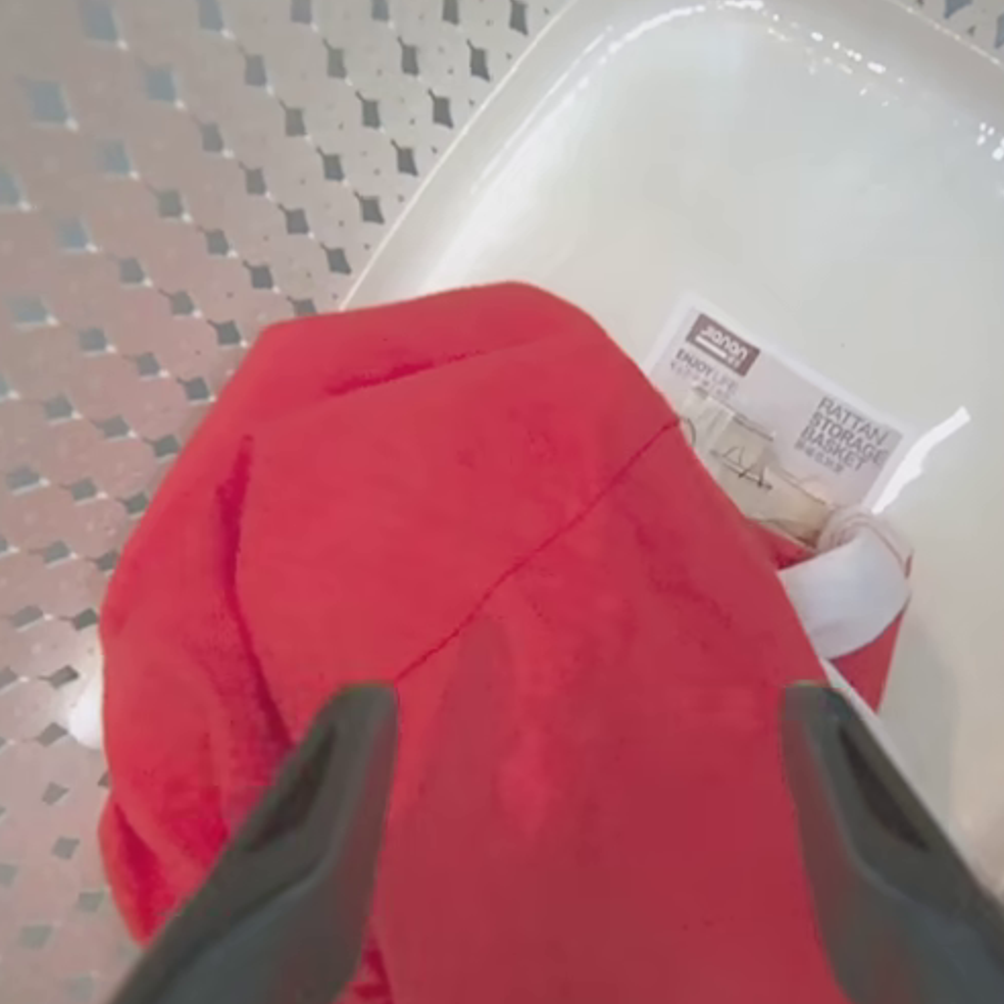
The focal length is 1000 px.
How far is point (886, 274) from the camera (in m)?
0.218
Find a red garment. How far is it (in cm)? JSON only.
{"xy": [445, 525], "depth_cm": 17.0}
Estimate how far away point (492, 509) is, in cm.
17.1
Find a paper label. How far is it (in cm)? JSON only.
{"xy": [798, 449], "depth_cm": 22.3}
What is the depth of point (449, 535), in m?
0.170
